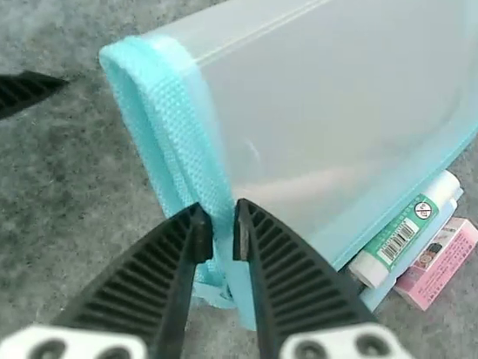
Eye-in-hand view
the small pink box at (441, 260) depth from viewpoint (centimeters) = 23.2
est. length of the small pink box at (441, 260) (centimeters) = 6.0
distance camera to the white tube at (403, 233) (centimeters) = 22.8
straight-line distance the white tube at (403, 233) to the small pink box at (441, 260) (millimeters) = 29
